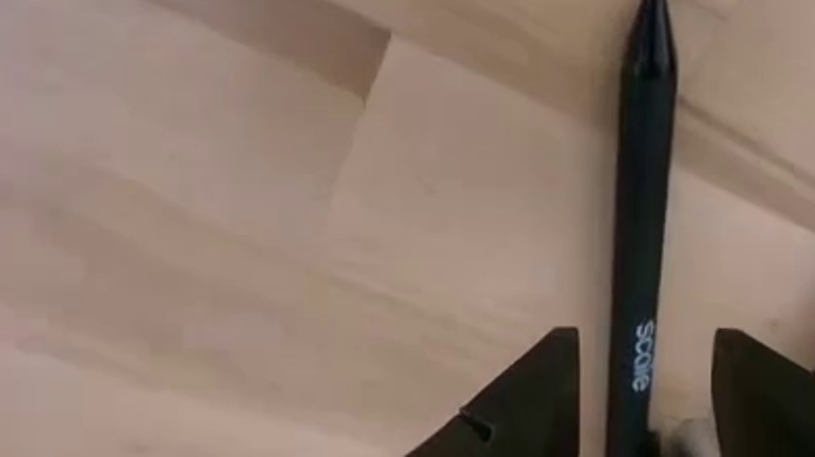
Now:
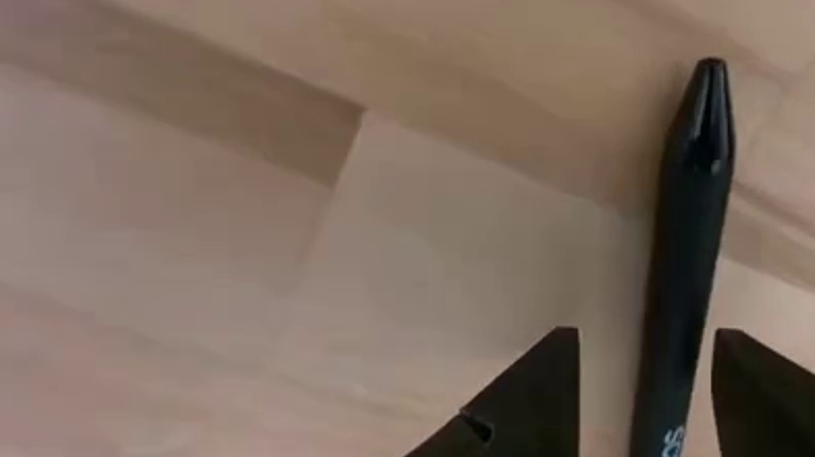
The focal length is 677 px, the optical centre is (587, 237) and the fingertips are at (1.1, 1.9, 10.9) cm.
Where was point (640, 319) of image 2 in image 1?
[612, 222]
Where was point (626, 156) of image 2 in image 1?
[592, 77]
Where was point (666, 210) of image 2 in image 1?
[626, 124]
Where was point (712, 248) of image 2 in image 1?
[662, 156]
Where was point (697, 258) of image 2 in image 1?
[647, 164]
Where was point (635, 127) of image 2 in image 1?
[598, 51]
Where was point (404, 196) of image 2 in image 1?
[419, 108]
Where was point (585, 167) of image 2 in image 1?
[560, 84]
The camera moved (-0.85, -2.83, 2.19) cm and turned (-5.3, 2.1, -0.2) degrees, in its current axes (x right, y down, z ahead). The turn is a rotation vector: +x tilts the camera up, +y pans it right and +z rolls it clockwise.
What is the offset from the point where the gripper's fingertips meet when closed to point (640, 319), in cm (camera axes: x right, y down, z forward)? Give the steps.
Same point in image 1: (612, 222)
Lens distortion: small
With the camera's turn undone = (612, 222) rotated by (5.3, -2.1, 0.2) degrees = (587, 159)
Disparity in y = 159 - 319 = -160 px
Pixels from centre = 159 - 237 = -78 px
Depth = (focal length * move down - pixels from centre * move ahead) / disparity = (677 * (-2.83) - (-78) * 2.19) / (-160) = (-1915.91 - (-170.82)) / (-160) = -1745.09 / (-160) = 10.9 cm
Right of the camera = (x - centre x) * depth / focal length = (640 - 587) * 10.9 / 677 = 0.9 cm
Down from the camera = (y - centre y) * depth / focal length = (319 - 237) * 10.9 / 677 = 1.3 cm
From the fingertips = (right, down, depth) - fingertips = (0.9, 1.3, 10.9) - (1.1, 1.9, 10.9) = (-0.2, -0.6, 0.0) cm
Between the fingers? yes
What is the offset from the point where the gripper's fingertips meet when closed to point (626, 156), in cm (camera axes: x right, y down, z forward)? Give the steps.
Same point in image 1: (592, 77)
Lens distortion: small
With the camera's turn undone = (592, 77) rotated by (5.3, -2.1, 0.2) degrees = (568, 9)
Disparity in y = 9 - 156 = -147 px
Pixels from centre = 9 - 237 = -228 px
Depth = (focal length * move down - pixels from centre * move ahead) / disparity = (677 * (-2.83) - (-228) * 2.19) / (-147) = (-1915.91 - (-499.32)) / (-147) = -1416.59 / (-147) = 9.6 cm
Right of the camera = (x - centre x) * depth / focal length = (626 - 587) * 9.6 / 677 = 0.6 cm
Down from the camera = (y - centre y) * depth / focal length = (156 - 237) * 9.6 / 677 = -1.1 cm
From the fingertips = (right, down, depth) - fingertips = (0.6, -1.1, 9.6) - (1.1, 1.9, 10.9) = (-0.5, -3.0, -1.3) cm
Between the fingers? no
